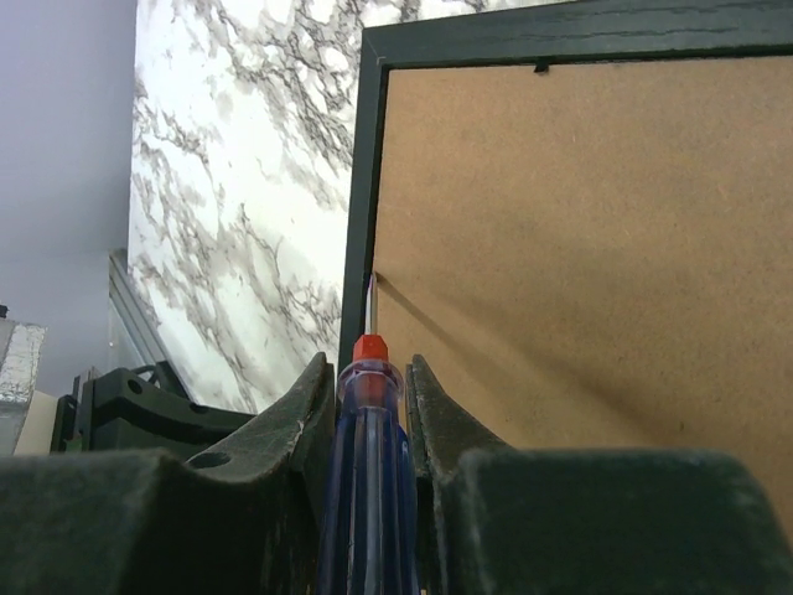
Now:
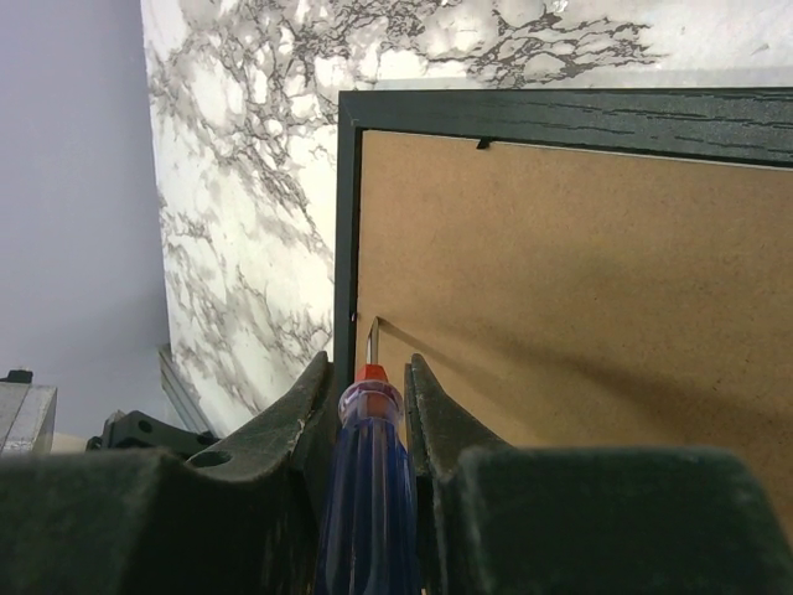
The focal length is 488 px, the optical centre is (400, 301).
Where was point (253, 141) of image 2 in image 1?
[297, 66]
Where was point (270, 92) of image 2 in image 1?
[339, 12]
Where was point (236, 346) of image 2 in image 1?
[221, 290]
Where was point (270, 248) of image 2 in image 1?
[296, 202]
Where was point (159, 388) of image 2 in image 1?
[105, 295]
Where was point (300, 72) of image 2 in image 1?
[394, 3]
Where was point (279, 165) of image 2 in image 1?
[332, 109]
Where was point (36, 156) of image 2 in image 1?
out of view
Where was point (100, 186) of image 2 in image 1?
[60, 51]
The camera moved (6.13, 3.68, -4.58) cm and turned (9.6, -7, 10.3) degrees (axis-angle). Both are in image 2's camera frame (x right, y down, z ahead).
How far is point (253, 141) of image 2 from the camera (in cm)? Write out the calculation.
In image 1: (297, 66)
Lens distortion: small
With the camera's turn undone = (297, 66) rotated by (-9.6, 7, -10.3) degrees = (332, 178)
Shift in x = 332 - 253 = 79 px
Pixels from centre = 332 - 400 = -68 px
Depth = (focal length · move right - pixels from centre · move ahead) / shift = (488 · 6.13 - (-68) · (-4.58)) / 79 = (2991.44 - 311.44) / 79 = 2680 / 79 = 33.9 cm
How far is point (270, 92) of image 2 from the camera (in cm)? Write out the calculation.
In image 1: (339, 12)
Lens distortion: small
With the camera's turn undone = (339, 12) rotated by (-9.6, 7, -10.3) degrees = (362, 125)
Shift in x = 362 - 270 = 92 px
Pixels from centre = 362 - 400 = -38 px
Depth = (focal length · move right - pixels from centre · move ahead) / shift = (488 · 6.13 - (-38) · (-4.58)) / 92 = (2991.44 - 174.04) / 92 = 2817.4 / 92 = 30.6 cm
